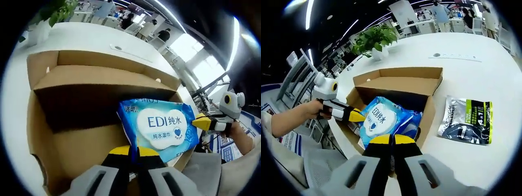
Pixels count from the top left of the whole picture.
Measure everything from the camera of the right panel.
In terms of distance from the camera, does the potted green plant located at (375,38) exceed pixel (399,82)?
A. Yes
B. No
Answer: A
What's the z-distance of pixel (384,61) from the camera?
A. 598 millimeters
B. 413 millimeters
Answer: A
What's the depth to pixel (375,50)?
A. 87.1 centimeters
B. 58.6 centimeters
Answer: B
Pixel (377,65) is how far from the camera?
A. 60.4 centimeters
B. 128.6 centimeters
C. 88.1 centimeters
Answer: A
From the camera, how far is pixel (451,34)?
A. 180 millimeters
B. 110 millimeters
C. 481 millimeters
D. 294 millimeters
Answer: C
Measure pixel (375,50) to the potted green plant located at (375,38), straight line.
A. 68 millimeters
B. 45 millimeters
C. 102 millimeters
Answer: C
